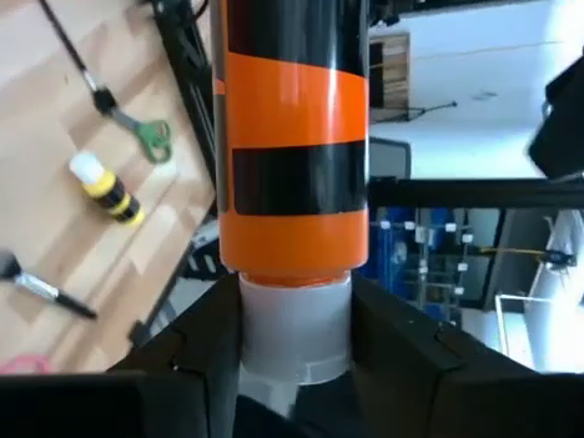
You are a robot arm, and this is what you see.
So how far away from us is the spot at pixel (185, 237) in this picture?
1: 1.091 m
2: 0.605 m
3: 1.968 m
2
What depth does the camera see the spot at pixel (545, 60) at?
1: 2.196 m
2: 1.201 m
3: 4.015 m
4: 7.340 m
3
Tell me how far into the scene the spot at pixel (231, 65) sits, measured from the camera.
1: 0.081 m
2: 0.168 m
1
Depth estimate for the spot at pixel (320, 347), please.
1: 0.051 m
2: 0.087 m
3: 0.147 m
2
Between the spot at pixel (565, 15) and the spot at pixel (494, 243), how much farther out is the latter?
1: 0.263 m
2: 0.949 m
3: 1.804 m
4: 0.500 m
2
